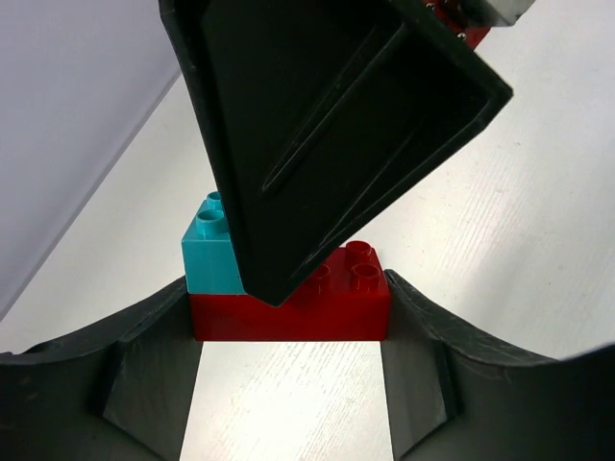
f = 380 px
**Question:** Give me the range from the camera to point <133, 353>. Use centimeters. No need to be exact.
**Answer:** 8 centimeters

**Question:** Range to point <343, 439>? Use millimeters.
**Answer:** 319 millimeters

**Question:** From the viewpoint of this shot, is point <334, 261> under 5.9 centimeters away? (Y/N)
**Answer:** N

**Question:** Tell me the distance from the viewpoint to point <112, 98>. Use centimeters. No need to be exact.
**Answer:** 54 centimeters

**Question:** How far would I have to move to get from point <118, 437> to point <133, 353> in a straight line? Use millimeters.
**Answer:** 17 millimeters

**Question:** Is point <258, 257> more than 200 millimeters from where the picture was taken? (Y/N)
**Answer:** N

